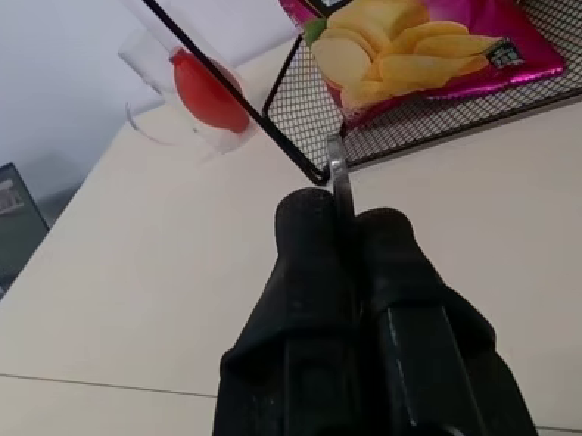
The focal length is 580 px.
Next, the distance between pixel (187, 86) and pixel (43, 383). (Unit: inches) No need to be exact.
11 in.
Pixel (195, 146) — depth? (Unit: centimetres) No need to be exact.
60 cm.
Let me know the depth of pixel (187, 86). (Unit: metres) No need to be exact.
0.50 m.
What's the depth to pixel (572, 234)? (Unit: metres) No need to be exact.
0.24 m.
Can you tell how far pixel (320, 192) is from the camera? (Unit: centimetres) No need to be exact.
10 cm.
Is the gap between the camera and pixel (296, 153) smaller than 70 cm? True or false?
True.
